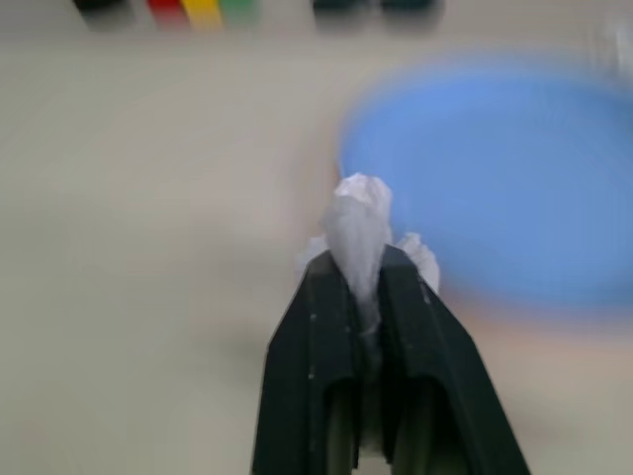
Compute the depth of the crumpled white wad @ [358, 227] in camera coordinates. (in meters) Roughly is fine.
Approximately 0.08 m.
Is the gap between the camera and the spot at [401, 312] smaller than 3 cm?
no
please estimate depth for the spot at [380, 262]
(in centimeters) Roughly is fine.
That's 7 cm.
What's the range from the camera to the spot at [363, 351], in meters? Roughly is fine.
0.07 m or so.
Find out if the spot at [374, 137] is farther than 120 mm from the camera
yes
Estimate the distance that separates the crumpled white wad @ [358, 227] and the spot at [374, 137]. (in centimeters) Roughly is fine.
My estimate is 17 cm.
